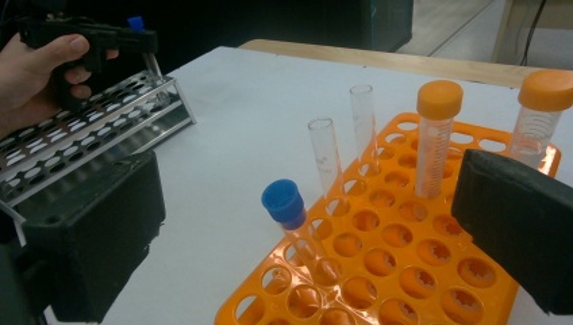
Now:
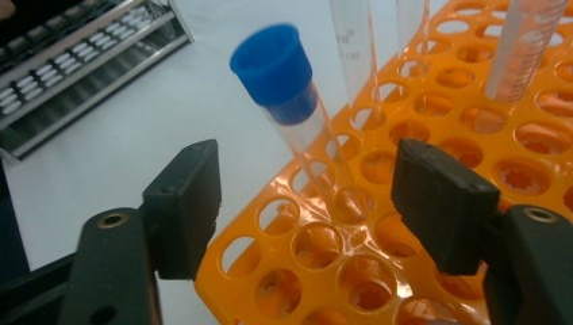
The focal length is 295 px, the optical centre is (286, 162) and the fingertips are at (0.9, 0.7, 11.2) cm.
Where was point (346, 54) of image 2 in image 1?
[322, 170]
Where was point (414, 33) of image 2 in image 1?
[367, 144]
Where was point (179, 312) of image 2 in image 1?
out of view
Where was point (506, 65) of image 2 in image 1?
[425, 174]
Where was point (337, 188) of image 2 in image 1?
[317, 258]
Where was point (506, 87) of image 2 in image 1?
[426, 189]
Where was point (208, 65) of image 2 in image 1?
[209, 144]
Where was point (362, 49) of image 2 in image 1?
[332, 167]
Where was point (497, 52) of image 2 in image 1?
[417, 168]
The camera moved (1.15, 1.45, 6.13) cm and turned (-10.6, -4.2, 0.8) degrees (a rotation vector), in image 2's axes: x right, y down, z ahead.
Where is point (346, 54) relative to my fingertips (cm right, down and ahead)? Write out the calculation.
Match in image 1: (322, 170)
Lens distortion: small
Corrected for the turn = (322, 170) rotated by (10.6, 4.2, -0.8) degrees = (345, 114)
Disparity in y = 114 − 54 = 60 px
Pixels from centre = 114 − 162 = -48 px
Depth = (focal length × move down − pixels from centre × move ahead) / disparity = (295 × 1.45 − (-48) × 6.13) / 60 = (427.75 − (-294.24)) / 60 = 721.99 / 60 = 12.0 cm
Right of the camera = (x − centre x) × depth / focal length = (346 − 286) × 12.0 / 295 = 2.4 cm
Down from the camera = (y − centre y) × depth / focal length = (54 − 162) × 12.0 / 295 = -4.4 cm
Offset = (right, down, depth) − fingertips = (2.4, -4.4, 12.0) − (0.9, 0.7, 11.2) = (1.5, -5.1, 0.8) cm
Would closing now pinch that exact spot? no
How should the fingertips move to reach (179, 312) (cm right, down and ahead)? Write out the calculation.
Match in image 1: out of view, so can't triangulate
Depth ≈ 16.1 cm
Right of the camera = (x − centre x) × depth / focal length = (179 − 286) × 16.1 / 295 = -5.8 cm
Down from the camera = (y − centre y) × depth / focal length = (312 − 162) × 16.1 / 295 = 8.2 cm
Offset = (right, down, depth) − fingertips = (-5.8, 8.2, 16.1) − (0.9, 0.7, 11.2) = (-6.7, 7.5, 4.9) cm
Would closing now pinch that exact spot? no
